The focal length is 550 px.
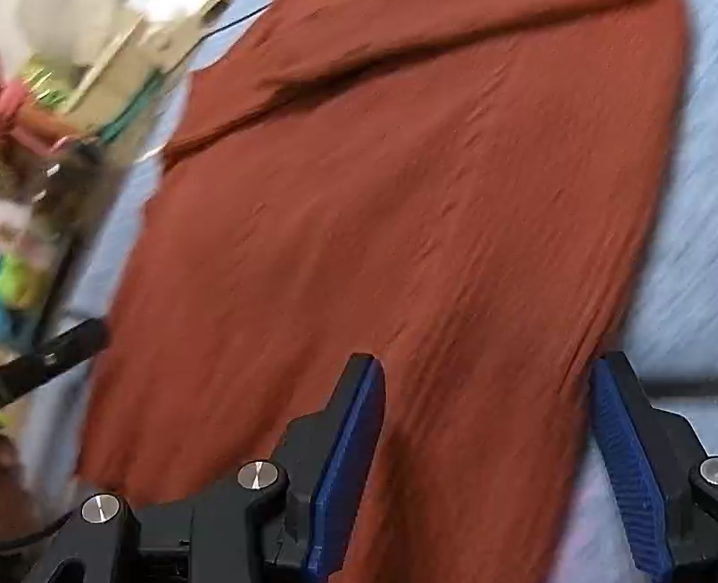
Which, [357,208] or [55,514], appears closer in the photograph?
[357,208]

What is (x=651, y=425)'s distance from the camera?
83 mm

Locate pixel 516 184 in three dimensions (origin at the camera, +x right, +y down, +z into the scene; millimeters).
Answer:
(45, -30, 149)

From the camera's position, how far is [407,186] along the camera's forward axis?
0.18 m

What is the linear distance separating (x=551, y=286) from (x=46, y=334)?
0.53 metres

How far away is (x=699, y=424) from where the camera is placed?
0.308 feet

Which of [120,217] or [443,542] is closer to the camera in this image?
[443,542]

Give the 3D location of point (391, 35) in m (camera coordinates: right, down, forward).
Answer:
(0.011, -0.116, 0.232)

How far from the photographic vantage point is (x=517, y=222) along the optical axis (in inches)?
5.63

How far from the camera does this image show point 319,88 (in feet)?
0.88

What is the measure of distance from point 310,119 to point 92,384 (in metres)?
0.20

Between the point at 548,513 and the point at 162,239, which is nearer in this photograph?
the point at 548,513

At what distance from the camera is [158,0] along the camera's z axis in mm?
640

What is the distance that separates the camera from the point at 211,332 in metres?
0.23

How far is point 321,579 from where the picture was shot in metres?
0.07

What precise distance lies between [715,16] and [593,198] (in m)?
0.08

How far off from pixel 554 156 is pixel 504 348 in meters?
0.06

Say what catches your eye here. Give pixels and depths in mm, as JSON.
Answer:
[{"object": "sweater", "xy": [398, 168], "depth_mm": 187}]
